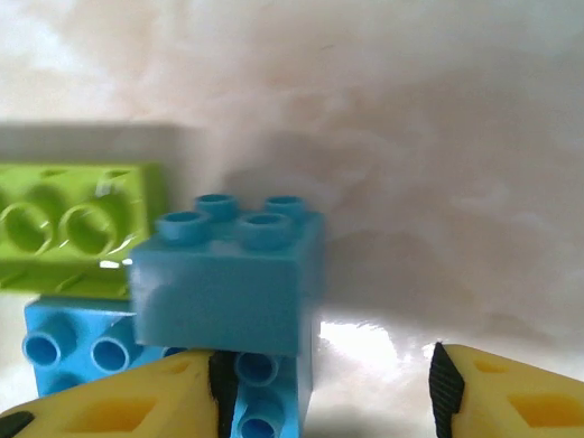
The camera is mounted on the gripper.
Is the square blue brick located at x=234, y=273 situated farther than 7.1 cm from the tips of the gripper's fingers, straight-line?
1: Yes
2: No
-> 2: No
So, are my fingers currently left of the long lime brick located at x=55, y=229?
1: Yes
2: No
-> 2: No
To widen the gap from the long lime brick located at x=55, y=229, which vertical direction should the gripper move in the picture?
1: up
2: down
-> 2: down
Would the fingertips move past the long lime brick located at x=55, y=229 with the gripper advancing 3.8 cm?
1: Yes
2: No
-> 1: Yes
